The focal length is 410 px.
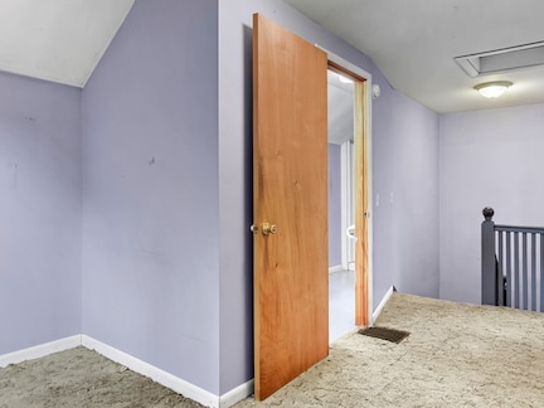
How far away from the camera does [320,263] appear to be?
2640 mm

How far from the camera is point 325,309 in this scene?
2.69 m

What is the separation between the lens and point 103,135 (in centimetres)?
277

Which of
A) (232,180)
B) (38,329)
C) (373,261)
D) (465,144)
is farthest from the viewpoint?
(465,144)

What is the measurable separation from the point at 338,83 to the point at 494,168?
8.60ft

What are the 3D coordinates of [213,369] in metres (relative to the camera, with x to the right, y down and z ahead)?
(-0.30, 0.85, 2.12)

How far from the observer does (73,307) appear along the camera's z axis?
116 inches

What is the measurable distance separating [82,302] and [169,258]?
1.09m

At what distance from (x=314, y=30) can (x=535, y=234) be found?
9.70 ft

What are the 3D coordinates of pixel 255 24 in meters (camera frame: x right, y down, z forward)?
(-0.09, -0.93, 2.10)

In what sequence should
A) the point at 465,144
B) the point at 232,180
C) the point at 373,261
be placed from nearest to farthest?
1. the point at 232,180
2. the point at 373,261
3. the point at 465,144

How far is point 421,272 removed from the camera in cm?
516

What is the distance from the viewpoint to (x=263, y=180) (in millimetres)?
2178

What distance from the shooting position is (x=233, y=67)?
2.13 metres

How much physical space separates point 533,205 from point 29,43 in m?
5.66

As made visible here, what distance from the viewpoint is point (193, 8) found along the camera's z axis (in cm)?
215

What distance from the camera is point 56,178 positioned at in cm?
283

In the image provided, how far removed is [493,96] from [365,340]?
3.02m

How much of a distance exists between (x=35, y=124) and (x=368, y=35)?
2391mm

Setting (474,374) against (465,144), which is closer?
(474,374)

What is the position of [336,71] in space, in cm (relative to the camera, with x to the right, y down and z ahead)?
(50, -101, 308)

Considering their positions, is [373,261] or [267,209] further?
[373,261]

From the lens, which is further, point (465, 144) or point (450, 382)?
point (465, 144)
